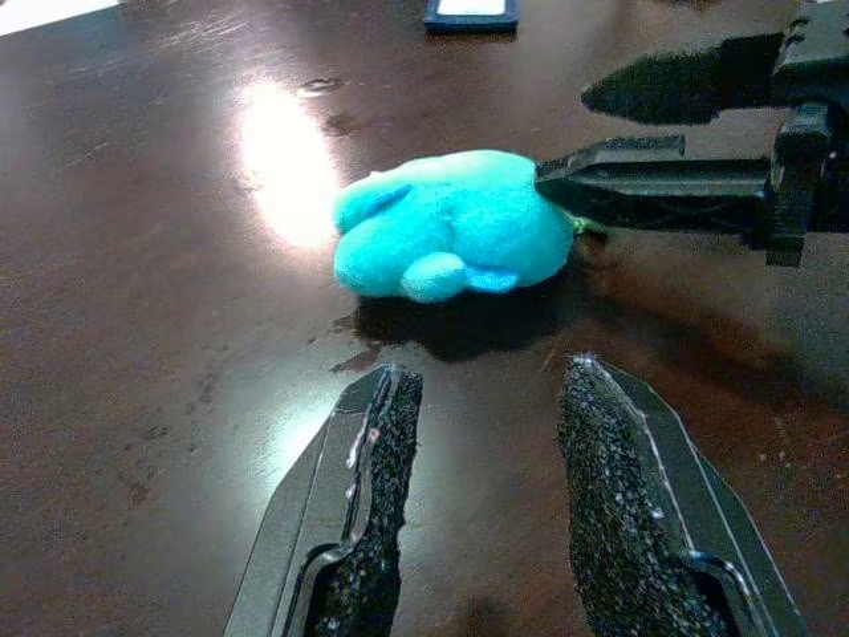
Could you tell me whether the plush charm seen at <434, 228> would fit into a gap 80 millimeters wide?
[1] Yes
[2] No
1
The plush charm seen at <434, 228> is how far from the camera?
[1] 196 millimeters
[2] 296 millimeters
1
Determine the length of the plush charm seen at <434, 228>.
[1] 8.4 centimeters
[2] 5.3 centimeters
1
